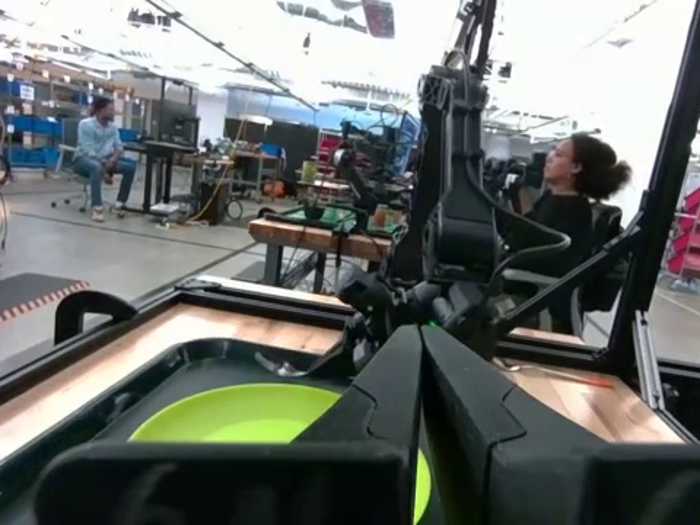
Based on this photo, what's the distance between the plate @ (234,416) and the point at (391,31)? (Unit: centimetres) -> About 516.8 centimetres apart.
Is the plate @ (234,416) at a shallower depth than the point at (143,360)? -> Yes.
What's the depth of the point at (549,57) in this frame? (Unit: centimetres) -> Approximately 462.1 centimetres.
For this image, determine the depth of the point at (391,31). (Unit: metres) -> 4.921 metres or so.
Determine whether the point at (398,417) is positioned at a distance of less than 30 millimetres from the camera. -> No.
